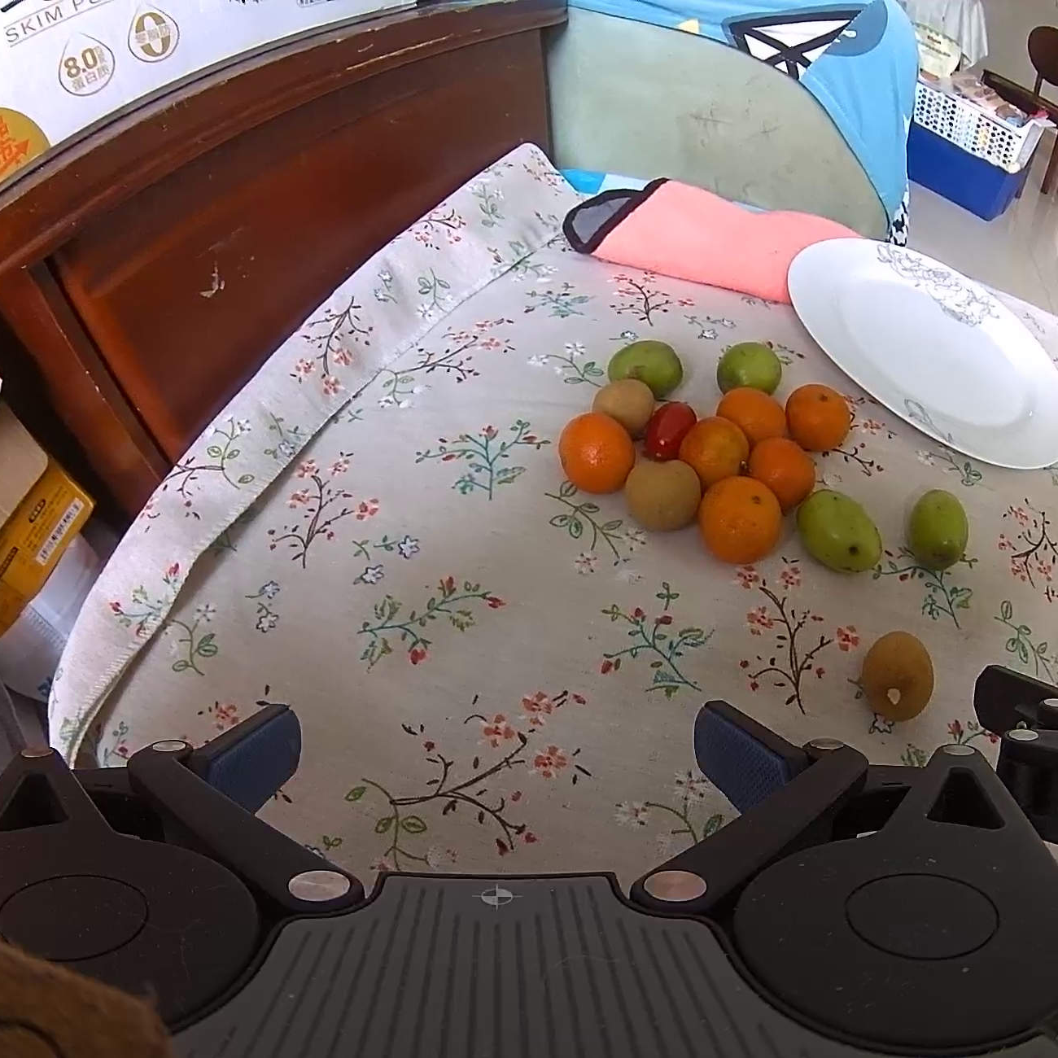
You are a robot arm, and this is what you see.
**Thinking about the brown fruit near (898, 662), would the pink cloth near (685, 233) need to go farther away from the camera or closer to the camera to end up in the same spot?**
closer

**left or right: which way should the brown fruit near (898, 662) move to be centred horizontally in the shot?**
left

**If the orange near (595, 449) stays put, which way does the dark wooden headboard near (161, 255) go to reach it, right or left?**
right

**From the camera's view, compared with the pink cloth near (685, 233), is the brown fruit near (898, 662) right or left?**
right

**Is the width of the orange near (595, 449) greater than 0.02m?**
yes

